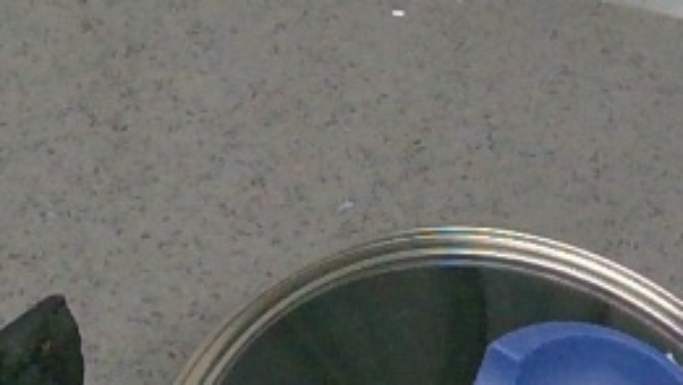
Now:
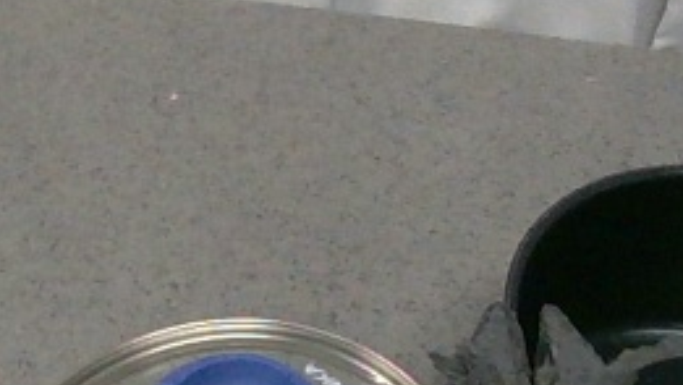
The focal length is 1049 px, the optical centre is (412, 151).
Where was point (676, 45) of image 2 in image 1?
out of view
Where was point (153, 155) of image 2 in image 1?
out of view
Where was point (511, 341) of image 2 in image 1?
on the gripper
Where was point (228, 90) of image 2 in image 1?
out of view
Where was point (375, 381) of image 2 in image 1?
out of view
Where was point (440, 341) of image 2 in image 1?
out of view
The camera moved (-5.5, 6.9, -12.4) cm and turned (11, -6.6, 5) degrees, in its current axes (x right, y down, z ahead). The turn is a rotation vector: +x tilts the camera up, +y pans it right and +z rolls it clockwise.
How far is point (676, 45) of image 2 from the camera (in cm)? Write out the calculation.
Same point in image 1: out of view, so can't triangulate
Depth ≈ 63.6 cm
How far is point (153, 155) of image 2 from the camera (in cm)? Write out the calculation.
Same point in image 1: out of view, so can't triangulate
Depth ≈ 51.7 cm
